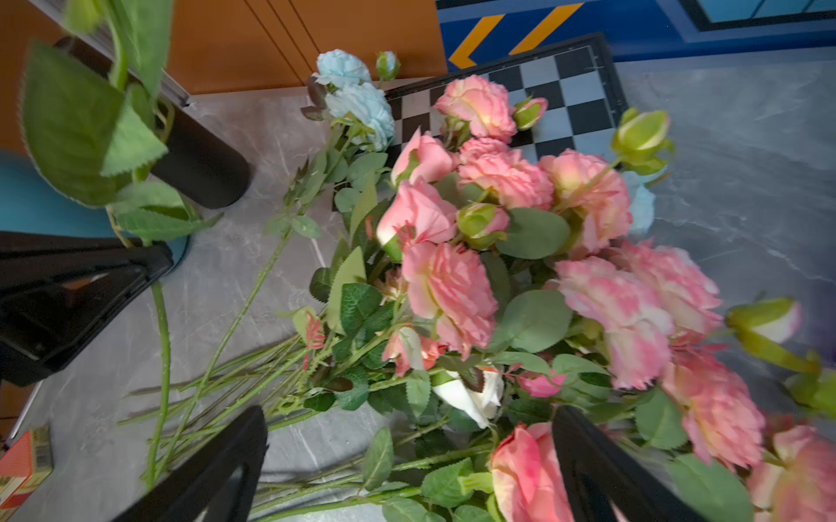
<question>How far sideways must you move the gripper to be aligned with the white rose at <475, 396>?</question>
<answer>right by 49mm</answer>
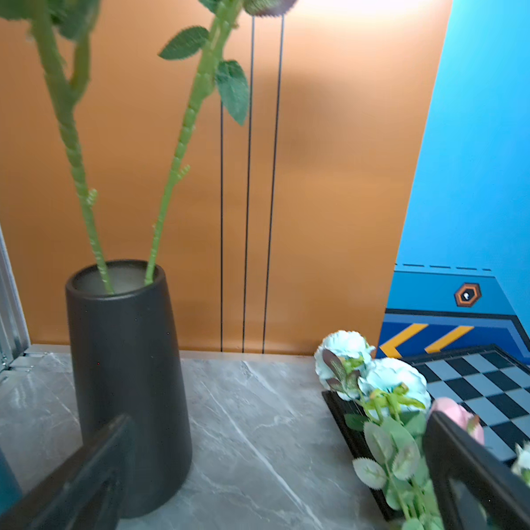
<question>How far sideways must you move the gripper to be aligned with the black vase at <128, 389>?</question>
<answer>left by 119mm</answer>
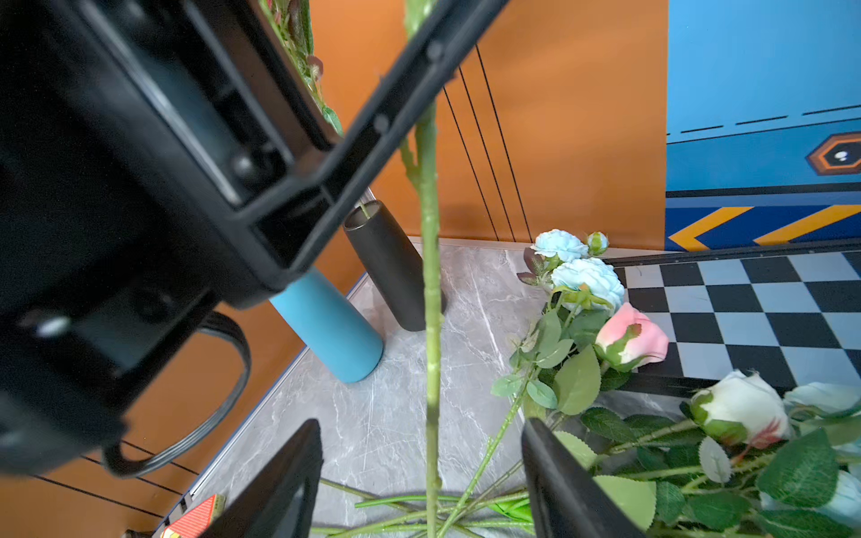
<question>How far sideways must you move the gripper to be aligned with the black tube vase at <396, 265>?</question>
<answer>left by 40mm</answer>
